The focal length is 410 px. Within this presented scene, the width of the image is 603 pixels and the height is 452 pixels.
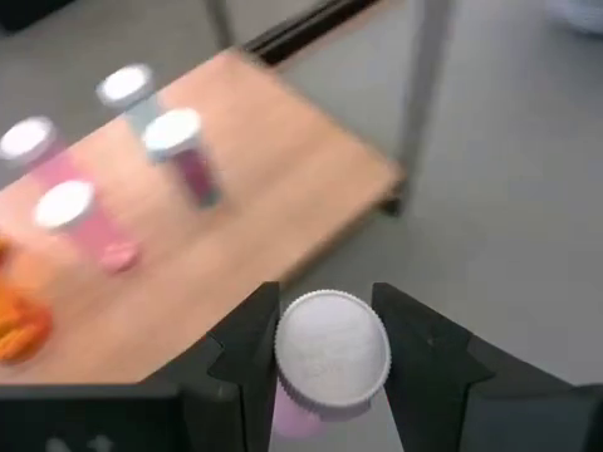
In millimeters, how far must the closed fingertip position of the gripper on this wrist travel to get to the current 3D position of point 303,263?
131

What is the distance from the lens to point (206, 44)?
180.3 centimetres

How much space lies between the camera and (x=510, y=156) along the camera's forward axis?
0.314 meters

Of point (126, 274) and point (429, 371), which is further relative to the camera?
point (126, 274)

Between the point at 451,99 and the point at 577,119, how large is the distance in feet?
0.315

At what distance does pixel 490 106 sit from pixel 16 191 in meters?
0.375

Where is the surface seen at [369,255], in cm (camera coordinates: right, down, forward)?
(4.7, 2.0, 28.3)

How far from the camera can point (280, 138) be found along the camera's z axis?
288 millimetres

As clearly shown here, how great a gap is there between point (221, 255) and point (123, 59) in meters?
1.913

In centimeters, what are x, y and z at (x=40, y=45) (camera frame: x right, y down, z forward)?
(-128.2, -88.6, 195.0)

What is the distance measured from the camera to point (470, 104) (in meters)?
0.345

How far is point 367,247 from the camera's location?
286 millimetres

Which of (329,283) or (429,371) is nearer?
(429,371)

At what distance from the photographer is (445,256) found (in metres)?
0.277

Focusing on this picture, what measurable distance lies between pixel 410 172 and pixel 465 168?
0.263 feet

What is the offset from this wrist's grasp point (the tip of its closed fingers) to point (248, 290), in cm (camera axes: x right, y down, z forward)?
(-3.8, 1.7, 12.2)

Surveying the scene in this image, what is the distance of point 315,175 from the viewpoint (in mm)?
268

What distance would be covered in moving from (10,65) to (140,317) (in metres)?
2.267

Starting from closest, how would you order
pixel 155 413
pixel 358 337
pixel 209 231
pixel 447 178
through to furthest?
pixel 155 413
pixel 358 337
pixel 209 231
pixel 447 178

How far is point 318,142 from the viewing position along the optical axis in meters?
0.282

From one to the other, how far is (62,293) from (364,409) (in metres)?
0.224

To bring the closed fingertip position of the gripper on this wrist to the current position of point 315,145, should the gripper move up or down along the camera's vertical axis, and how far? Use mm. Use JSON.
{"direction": "up", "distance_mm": 76}

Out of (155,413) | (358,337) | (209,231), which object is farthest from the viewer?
(209,231)

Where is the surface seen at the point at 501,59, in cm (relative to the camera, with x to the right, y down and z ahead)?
(17.9, -14.9, 36.8)

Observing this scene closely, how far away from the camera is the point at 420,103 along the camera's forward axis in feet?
0.670

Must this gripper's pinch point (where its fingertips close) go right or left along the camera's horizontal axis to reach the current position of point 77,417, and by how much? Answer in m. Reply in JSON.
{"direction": "left", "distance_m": 0.027}
